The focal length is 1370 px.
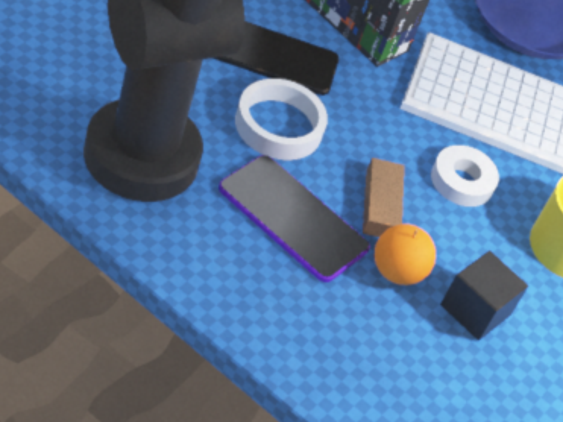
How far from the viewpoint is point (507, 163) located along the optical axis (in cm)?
150.3

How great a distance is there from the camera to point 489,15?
164.7cm

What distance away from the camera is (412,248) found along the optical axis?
4.320 feet

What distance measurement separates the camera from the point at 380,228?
4.519 feet

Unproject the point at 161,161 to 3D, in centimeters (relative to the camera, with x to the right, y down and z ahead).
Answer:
(-11.5, -4.8, 133.8)

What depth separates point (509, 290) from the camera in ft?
4.30

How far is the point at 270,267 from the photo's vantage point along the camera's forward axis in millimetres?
1331

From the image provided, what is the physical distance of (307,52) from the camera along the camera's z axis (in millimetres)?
1528

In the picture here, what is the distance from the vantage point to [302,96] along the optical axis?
1.47 m

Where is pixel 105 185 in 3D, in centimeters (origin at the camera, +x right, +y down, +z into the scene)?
(-16.9, -2.4, 133.9)

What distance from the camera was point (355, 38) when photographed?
1557mm
